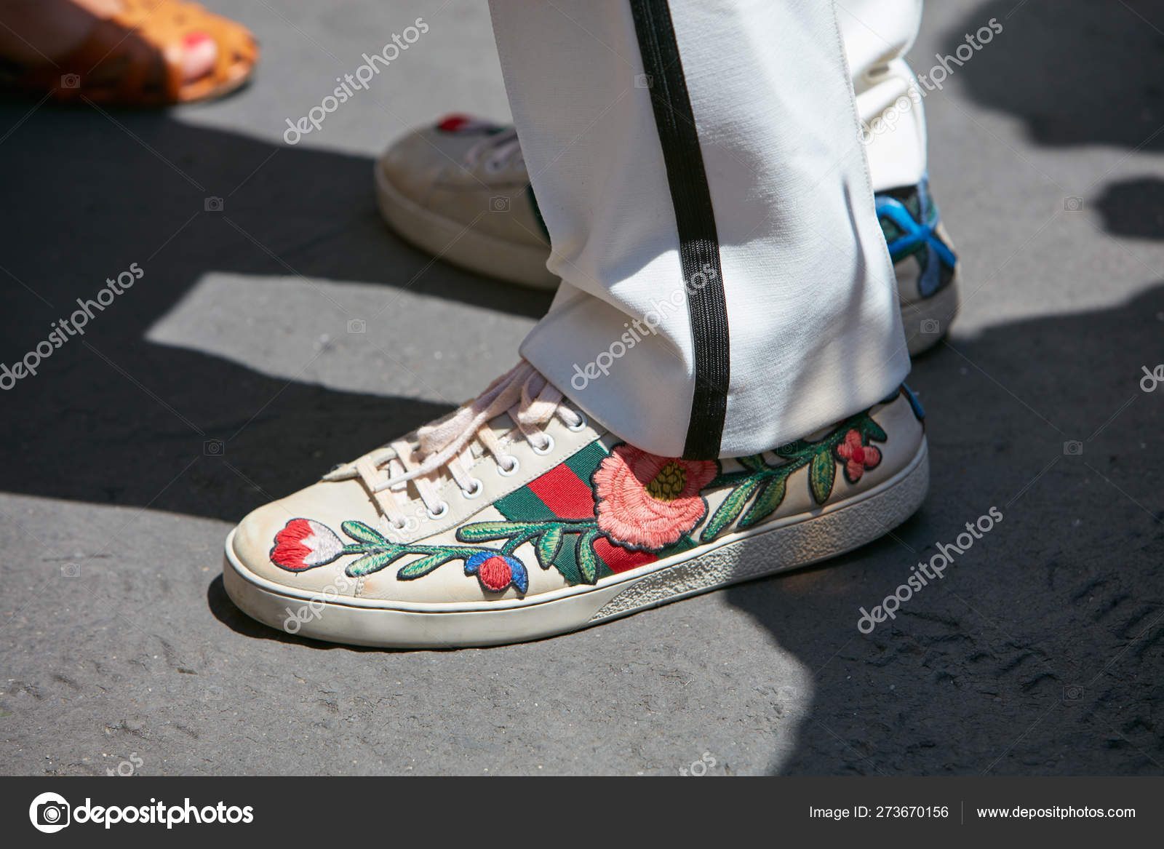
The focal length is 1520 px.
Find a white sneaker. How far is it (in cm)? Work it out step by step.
Pixel: (556, 524)
Opposite edges: (224, 571), (928, 472)
Size in pixels = sqrt((928 - 224)^2 + (571 - 472)^2) = 711 px
True size ≈ 27.9 cm
Distance from the camera = focal length * true size / size in pixels = 1520 * 27.9 / 711 = 59.6 cm
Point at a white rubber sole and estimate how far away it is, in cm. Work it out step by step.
Pixel: (589, 600)
Opposite edges: (246, 612), (921, 501)
Size in pixels = sqrt((921 - 246)^2 + (612 - 501)^2) = 684 px
True size ≈ 27.1 cm
Distance from the camera = focal length * true size / size in pixels = 1520 * 27.1 / 684 = 60.2 cm
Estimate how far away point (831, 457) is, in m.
0.612
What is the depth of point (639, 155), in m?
0.541
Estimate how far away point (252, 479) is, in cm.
69.1
